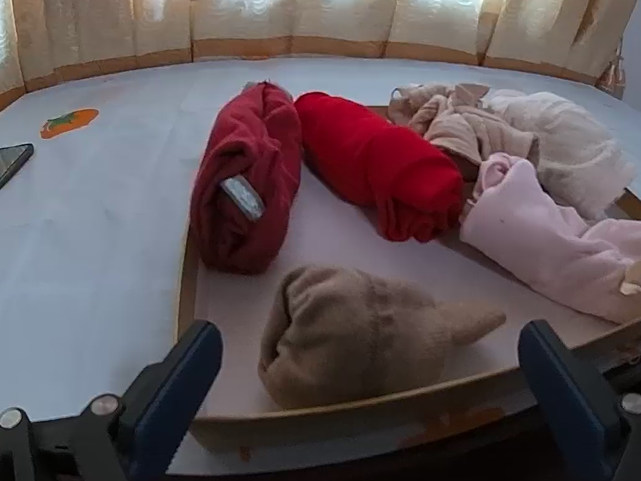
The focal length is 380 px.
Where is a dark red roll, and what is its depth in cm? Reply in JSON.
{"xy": [248, 185], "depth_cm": 16.3}
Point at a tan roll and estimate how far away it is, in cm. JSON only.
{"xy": [342, 335], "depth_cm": 11.3}
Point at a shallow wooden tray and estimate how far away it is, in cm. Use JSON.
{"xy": [380, 401], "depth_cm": 11.1}
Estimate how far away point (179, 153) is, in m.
0.281
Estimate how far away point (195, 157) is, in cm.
27.8
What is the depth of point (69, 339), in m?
0.134
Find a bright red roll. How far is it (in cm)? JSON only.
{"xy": [380, 172], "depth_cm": 19.6}
